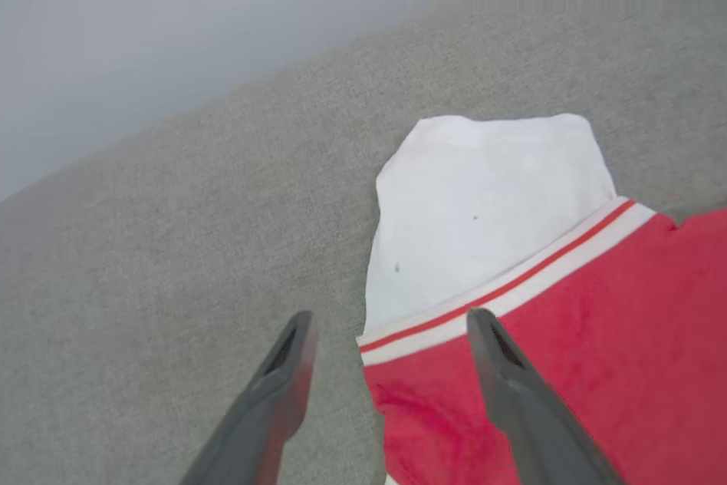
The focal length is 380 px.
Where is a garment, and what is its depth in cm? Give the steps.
Position in the image: (491, 184)
Edges: (374, 238), (593, 135)
Apparent size = √((593 − 374)² + (238 − 135)²) = 242 px
True size ≈ 15.2 cm
Distance from the camera = focal length × true size / apparent size = 380 × 15.2 / 242 = 23.9 cm
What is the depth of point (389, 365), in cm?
19.9
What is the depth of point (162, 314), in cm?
22.2
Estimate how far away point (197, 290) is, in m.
0.22
